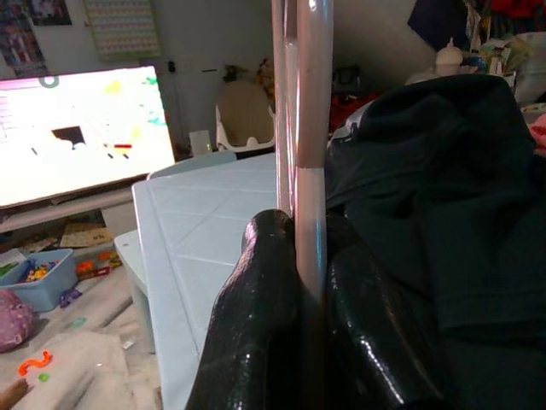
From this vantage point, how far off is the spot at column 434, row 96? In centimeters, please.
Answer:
27.3
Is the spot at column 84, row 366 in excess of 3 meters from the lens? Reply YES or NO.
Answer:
NO.
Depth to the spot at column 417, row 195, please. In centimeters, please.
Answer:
24.6
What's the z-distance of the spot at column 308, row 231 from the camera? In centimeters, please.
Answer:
7.1
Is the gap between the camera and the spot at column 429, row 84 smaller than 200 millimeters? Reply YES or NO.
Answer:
NO.
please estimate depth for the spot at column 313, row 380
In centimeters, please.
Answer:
6.4
